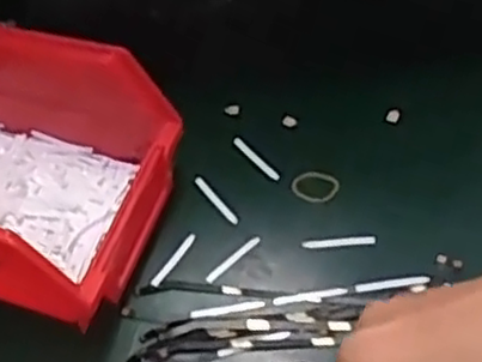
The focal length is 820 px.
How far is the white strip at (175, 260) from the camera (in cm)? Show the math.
Opposite edges: (195, 234), (151, 287)
Actual size ≈ 3.1 cm
Size in pixels = √((195 − 151)² + (287 − 234)²) = 69 px
Depth = focal length × actual size ÷ size in pixels = 820 × 3.1 ÷ 69 = 36.8 cm
